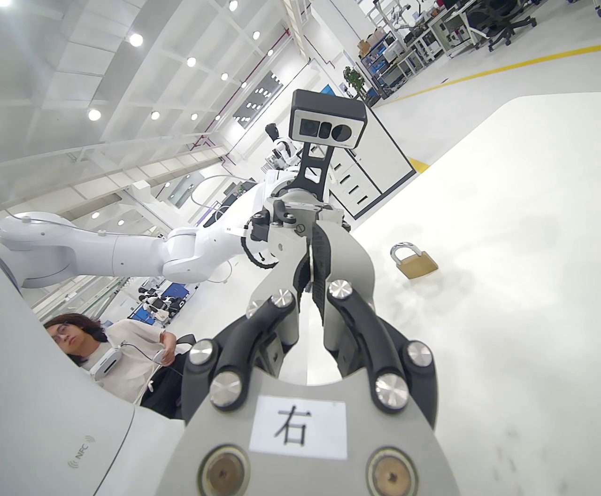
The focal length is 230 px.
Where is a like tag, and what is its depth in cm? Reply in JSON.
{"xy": [297, 430], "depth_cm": 5.1}
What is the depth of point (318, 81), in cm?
544.8
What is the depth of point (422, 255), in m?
0.298
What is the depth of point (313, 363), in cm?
36.6
